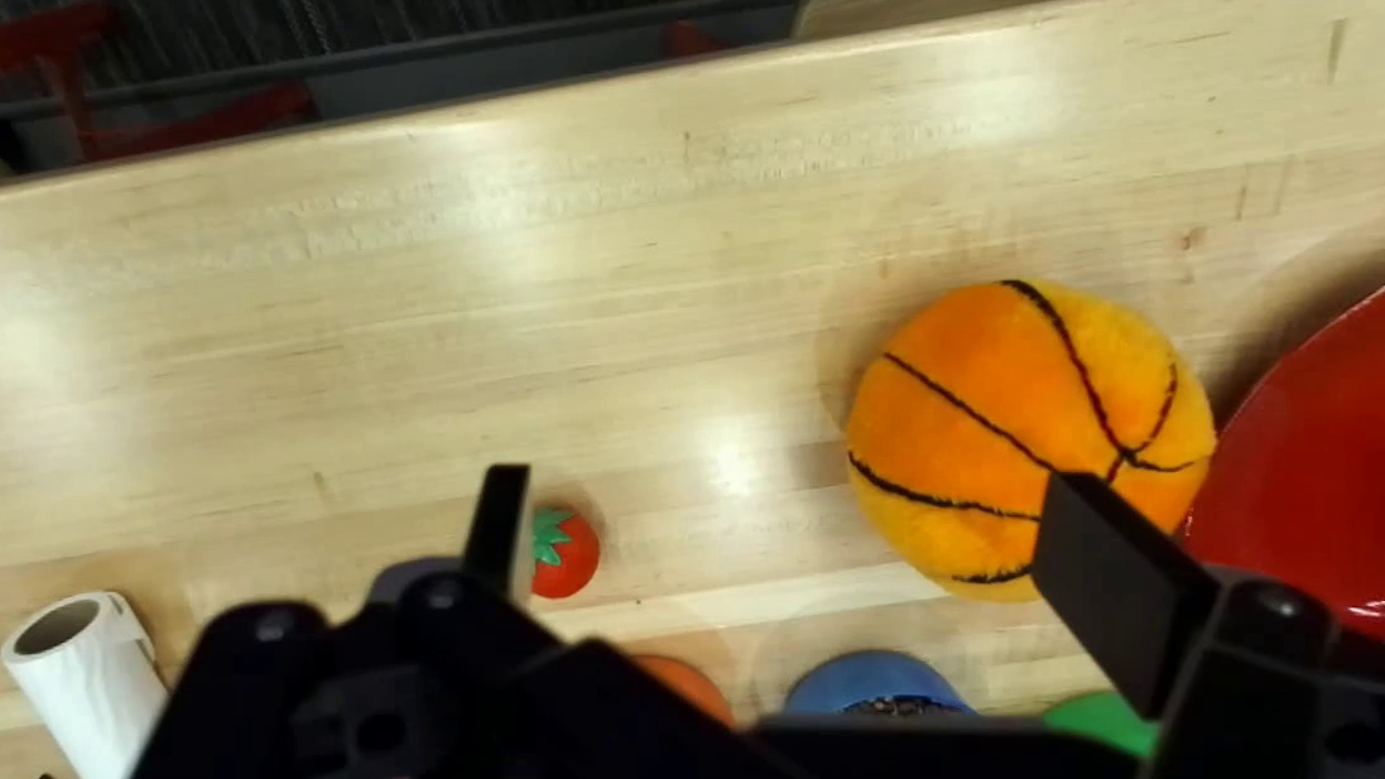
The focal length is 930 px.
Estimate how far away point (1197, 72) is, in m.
0.385
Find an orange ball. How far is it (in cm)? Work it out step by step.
Position in the image: (1025, 413)
Edges: (861, 508), (1178, 356)
Span in pixels = √((1178 - 861)² + (508 - 356)²) = 352 px
True span ≈ 13.1 cm
Depth = focal length × true span / span in pixels = 930 × 13.1 / 352 = 34.6 cm
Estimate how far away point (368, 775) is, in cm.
11.3
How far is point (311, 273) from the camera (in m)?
0.420
